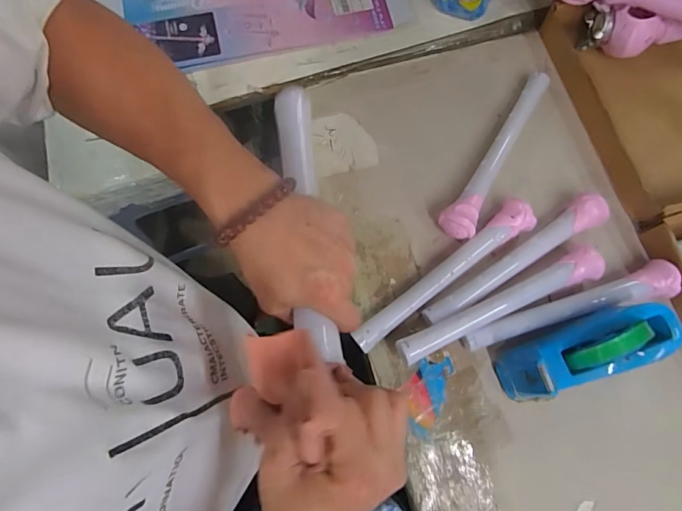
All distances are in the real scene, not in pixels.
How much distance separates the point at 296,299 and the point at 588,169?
0.61m

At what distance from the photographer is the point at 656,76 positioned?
2.231 ft

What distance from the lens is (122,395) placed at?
25.9 centimetres

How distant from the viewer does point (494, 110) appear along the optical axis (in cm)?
67.2

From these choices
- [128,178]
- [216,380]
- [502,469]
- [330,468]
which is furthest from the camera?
[128,178]

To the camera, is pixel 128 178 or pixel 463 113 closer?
pixel 463 113

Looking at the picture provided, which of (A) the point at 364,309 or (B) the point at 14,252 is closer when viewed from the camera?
(B) the point at 14,252

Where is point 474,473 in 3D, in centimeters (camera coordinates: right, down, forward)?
(17.2, 27.9, 53.1)

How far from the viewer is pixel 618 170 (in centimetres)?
64.3

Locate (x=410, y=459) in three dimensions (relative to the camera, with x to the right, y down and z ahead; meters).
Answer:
(0.090, 0.260, 0.534)

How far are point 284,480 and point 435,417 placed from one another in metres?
0.38

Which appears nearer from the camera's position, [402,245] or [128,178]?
[402,245]

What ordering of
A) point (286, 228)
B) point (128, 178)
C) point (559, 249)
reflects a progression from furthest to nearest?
1. point (128, 178)
2. point (559, 249)
3. point (286, 228)

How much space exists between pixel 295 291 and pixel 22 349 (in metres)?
0.14

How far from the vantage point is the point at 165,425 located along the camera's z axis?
10.46 inches

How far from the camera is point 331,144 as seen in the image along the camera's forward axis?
65.4cm

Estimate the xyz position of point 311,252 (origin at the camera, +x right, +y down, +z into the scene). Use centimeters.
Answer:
(-1.9, -0.2, 28.1)

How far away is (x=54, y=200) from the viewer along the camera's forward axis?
0.26 m

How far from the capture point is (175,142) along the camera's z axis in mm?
280

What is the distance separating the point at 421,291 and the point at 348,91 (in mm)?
347

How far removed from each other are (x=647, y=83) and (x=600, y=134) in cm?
13.1

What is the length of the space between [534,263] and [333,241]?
1.350ft

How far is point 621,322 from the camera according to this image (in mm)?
499
